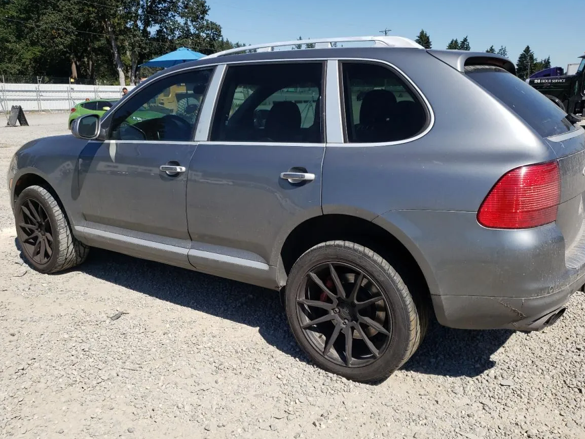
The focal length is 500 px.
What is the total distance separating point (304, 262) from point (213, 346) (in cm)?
91

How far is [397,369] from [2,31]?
2640 inches

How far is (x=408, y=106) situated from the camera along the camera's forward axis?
2.73 m

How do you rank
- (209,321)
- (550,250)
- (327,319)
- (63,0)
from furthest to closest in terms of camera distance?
(63,0) > (209,321) > (327,319) > (550,250)

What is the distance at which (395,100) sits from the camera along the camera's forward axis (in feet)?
9.16

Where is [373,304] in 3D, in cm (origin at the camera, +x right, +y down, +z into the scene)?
(46, 49, 288)

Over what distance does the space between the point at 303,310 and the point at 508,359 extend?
130 cm

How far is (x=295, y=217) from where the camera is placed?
2922 millimetres

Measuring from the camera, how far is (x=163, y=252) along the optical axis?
363 centimetres

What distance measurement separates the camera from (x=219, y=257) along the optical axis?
11.0 ft

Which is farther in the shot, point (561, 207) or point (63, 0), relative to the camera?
point (63, 0)

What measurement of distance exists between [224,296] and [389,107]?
211cm

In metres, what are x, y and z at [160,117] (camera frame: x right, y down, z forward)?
(-0.99, -0.76, 3.72)

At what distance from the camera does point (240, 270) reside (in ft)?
10.8

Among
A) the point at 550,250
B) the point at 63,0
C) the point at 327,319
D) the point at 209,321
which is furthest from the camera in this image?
the point at 63,0

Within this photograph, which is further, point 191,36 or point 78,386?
point 191,36

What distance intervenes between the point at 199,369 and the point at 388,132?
1.79 meters

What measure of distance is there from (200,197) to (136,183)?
2.08 feet

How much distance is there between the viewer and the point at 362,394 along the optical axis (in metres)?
2.84

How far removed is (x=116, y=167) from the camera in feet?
12.3

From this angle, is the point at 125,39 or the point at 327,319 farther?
the point at 125,39

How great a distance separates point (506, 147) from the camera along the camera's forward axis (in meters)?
2.41

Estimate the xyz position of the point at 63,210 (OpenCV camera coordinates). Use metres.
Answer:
(-2.01, -0.08, 4.35)
